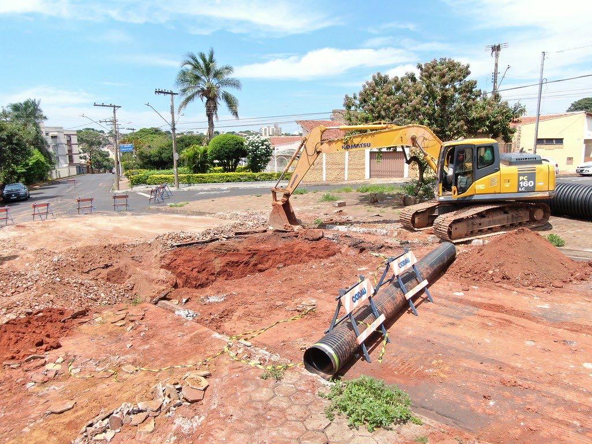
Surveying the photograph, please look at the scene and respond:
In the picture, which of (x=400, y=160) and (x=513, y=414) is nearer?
(x=513, y=414)

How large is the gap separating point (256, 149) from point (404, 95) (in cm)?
2543

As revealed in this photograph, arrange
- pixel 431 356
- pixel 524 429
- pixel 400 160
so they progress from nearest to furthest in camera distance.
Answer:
1. pixel 524 429
2. pixel 431 356
3. pixel 400 160

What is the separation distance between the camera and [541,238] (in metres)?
10.0

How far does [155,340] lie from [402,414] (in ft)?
14.1

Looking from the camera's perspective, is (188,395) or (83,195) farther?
(83,195)

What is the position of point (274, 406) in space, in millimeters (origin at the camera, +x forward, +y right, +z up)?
(4816, -253, -2148)

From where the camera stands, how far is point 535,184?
12328 mm

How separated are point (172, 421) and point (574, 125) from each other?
4280 centimetres

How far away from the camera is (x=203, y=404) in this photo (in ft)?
16.0

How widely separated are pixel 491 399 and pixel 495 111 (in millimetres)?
15919

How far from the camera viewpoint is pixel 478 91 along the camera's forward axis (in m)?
18.0

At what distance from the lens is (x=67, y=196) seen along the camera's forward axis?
35.2 metres

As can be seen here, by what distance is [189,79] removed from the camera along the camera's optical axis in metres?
46.3

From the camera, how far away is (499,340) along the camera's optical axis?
6.46m

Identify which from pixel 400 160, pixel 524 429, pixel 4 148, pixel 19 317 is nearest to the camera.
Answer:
pixel 524 429

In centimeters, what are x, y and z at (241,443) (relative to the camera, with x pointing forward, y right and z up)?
(420, -55, -225)

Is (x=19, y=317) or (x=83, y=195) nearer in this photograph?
(x=19, y=317)

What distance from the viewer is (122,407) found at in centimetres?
474

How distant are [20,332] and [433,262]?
811 cm

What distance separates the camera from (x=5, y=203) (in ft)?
99.0

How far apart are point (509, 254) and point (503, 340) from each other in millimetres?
3569

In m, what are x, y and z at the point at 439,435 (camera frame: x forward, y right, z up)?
(4.32, 1.50, -2.24)
